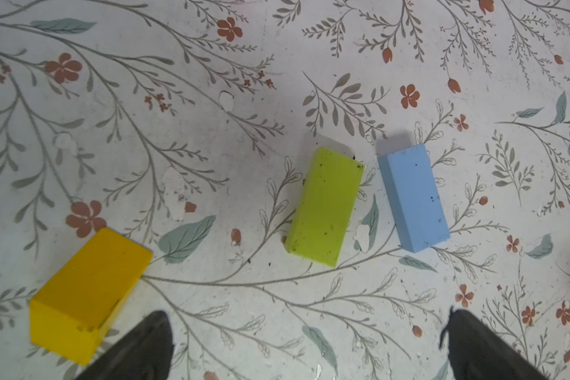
Measured from the gripper's fingertips, the closer of the blue block at <412, 197> and the green block at <324, 207> is the green block.
Vertical direction of the yellow block at <88, 295> from the green block at <324, 207> in the frame: down
To place the yellow block at <88, 295> at the blue block at <412, 197>, the robot would have to move it horizontally to the right in the image.
